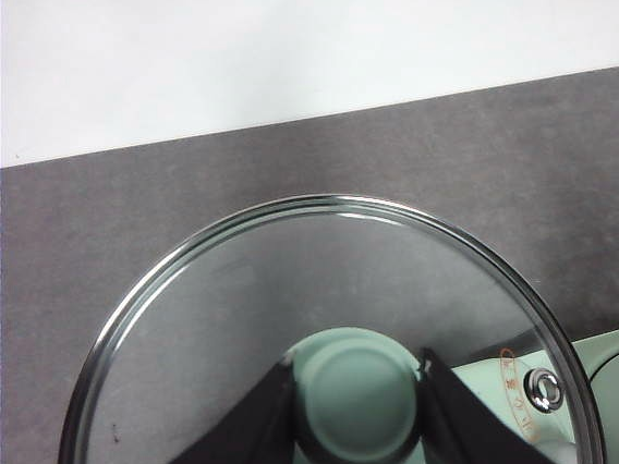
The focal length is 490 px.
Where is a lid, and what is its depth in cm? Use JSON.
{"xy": [287, 272], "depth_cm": 17.4}
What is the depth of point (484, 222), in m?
0.495
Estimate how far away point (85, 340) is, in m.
0.412
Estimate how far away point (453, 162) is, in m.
0.527
